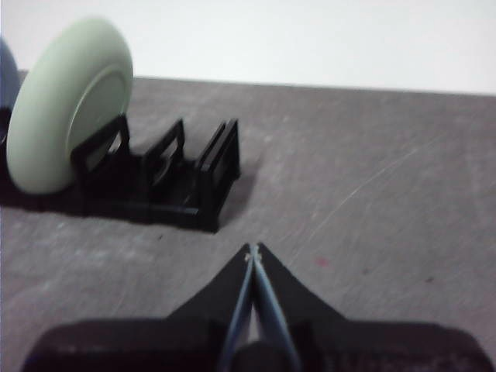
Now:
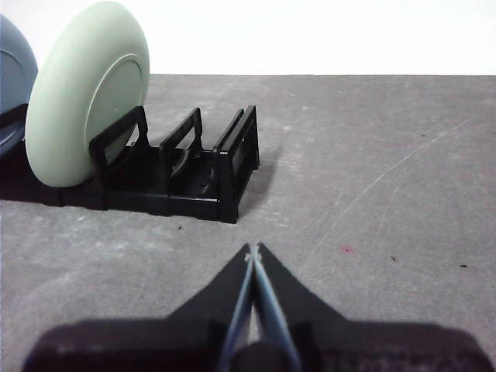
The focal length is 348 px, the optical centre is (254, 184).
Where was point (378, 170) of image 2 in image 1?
[354, 183]
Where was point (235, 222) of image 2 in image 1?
[215, 232]
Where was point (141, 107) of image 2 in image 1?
[123, 116]
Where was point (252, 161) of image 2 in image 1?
[233, 173]
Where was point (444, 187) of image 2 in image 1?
[414, 202]
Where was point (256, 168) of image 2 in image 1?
[237, 179]
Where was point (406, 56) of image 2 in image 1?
[384, 72]
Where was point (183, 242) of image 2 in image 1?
[163, 252]
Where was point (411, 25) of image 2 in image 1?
[389, 42]
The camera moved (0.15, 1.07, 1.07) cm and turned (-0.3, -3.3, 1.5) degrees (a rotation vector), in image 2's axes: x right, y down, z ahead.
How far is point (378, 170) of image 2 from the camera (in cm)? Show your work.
Same point in image 1: (354, 183)
Lens distortion: small
Without the rotation = (354, 183) rotated by (0.3, 3.3, -1.5) degrees = (376, 178)
Shift in y = 178 - 170 = 8 px, too small to triangulate
Depth: about 40.9 cm
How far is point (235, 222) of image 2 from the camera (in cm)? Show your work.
Same point in image 1: (215, 232)
Lens distortion: small
Without the rotation = (215, 232) rotated by (0.3, 3.3, -1.5) degrees = (236, 231)
Shift in y = 231 - 222 = 9 px, too small to triangulate
Depth: about 34.3 cm
